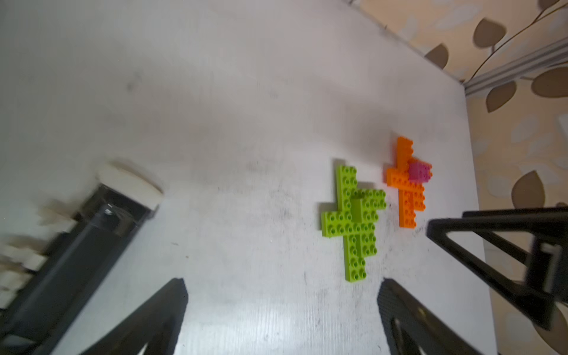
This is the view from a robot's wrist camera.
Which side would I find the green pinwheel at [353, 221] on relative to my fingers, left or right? right
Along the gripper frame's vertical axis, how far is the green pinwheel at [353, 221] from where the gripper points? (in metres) down 0.094m
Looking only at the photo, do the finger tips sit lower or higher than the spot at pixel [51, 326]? higher
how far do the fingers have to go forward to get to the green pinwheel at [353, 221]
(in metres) approx. 0.165m
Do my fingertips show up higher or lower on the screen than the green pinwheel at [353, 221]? lower
